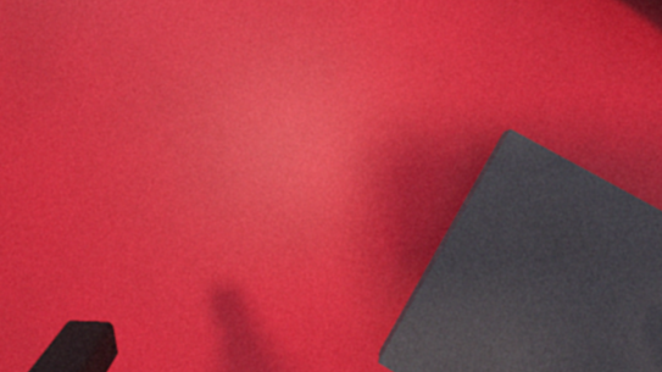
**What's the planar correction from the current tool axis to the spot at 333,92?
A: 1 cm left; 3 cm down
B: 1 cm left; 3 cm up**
B

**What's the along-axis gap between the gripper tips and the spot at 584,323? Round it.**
2 cm

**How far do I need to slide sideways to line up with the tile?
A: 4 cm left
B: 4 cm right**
B

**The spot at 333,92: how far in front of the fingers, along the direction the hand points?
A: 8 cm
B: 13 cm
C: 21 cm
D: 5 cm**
D

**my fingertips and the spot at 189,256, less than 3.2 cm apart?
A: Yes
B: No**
B

